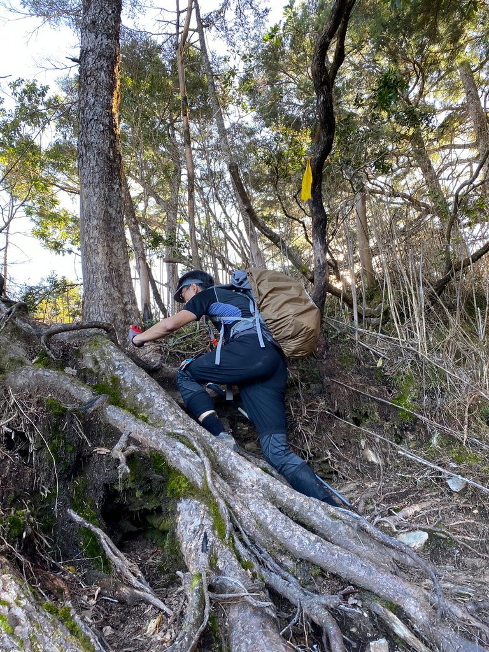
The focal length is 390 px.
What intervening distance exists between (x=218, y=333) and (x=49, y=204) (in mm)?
8959

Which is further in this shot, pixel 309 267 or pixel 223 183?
pixel 223 183

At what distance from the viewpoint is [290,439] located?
3.39 meters

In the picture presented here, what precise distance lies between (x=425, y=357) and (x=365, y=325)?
986 mm

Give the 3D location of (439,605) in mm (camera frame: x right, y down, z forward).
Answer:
(872, 1251, 1740)

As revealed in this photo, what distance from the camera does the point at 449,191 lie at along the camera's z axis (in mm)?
4836

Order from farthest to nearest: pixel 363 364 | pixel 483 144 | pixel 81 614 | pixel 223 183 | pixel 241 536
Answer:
pixel 223 183 → pixel 483 144 → pixel 363 364 → pixel 241 536 → pixel 81 614

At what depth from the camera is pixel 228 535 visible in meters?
1.97

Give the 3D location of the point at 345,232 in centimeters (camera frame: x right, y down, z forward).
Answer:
(120, -112, 462)

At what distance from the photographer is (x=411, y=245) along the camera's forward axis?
179 inches

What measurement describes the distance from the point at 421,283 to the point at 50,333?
3.54 metres

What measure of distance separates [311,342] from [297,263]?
6.98 ft

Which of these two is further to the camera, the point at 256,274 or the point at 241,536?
the point at 256,274

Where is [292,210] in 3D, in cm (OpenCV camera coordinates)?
(111, -266, 894)

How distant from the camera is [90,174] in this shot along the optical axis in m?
3.54

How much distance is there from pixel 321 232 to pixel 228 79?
4.05 m

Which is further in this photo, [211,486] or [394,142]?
[394,142]

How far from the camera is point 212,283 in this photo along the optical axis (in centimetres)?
336

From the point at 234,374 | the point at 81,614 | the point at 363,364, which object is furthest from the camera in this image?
the point at 363,364

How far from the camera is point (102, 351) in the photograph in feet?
9.51

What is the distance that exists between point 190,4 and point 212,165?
2.47m

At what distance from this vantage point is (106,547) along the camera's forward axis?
77.4 inches

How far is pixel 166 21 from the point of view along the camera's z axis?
22.2 ft
